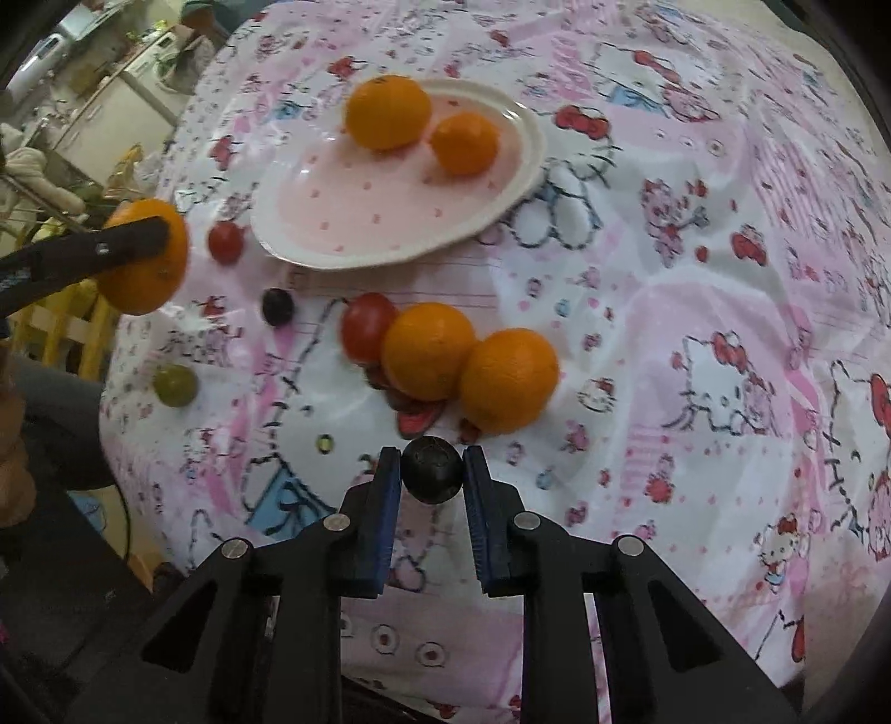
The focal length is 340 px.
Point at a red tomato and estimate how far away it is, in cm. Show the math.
Position in the image: (369, 315)
Opposite edges: (352, 361), (378, 293)
Size in the image = sqrt((378 - 352)^2 + (361 - 293)^2) = 73 px
Real size ≈ 3.7 cm
Depth = focal length * real size / size in the image = 340 * 3.7 / 73 = 17.2 cm
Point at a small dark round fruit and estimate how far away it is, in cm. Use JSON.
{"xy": [431, 463], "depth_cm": 10.6}
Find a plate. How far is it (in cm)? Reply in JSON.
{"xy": [332, 204], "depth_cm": 21.5}
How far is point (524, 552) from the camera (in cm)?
6.8
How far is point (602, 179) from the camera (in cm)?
16.0
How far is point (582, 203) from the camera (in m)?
0.161
